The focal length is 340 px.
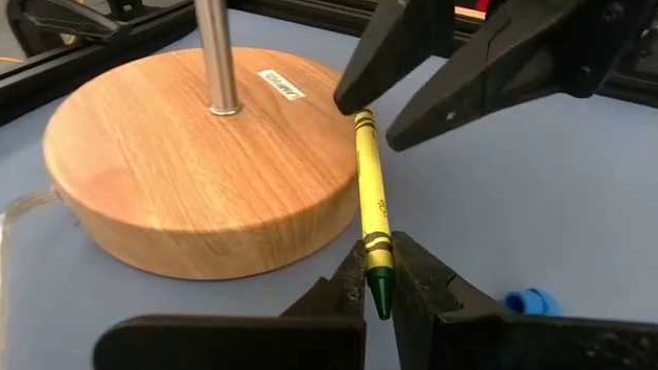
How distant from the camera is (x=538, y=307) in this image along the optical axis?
120mm

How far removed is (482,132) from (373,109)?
0.070m

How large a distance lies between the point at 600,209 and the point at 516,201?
0.146 feet

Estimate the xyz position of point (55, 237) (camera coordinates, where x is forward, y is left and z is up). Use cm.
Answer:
(13.5, 11.0, -2.1)

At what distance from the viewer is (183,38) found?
27.9 centimetres

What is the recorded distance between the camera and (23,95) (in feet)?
0.625

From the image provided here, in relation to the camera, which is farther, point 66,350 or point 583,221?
point 583,221

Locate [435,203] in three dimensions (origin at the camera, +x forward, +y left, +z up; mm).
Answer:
(166, -52, -9)

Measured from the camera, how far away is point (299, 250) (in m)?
0.130

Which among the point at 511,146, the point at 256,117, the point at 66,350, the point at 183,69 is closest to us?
the point at 66,350

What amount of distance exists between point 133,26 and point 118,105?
13.5cm

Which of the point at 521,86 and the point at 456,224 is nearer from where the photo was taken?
the point at 521,86

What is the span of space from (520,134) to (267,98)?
161mm

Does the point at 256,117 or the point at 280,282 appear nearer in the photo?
the point at 280,282

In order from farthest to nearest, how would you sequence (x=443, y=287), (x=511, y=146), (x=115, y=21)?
(x=115, y=21) > (x=511, y=146) > (x=443, y=287)

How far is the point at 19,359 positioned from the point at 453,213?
0.561ft

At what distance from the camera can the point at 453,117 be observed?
114 millimetres

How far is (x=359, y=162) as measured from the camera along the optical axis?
126 mm

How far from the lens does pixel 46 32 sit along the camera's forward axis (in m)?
0.236

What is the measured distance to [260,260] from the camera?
12.3 centimetres

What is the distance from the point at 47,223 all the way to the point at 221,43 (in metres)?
0.104

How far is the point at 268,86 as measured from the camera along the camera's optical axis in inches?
6.73

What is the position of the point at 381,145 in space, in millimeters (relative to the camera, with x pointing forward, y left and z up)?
(195, -30, 23)
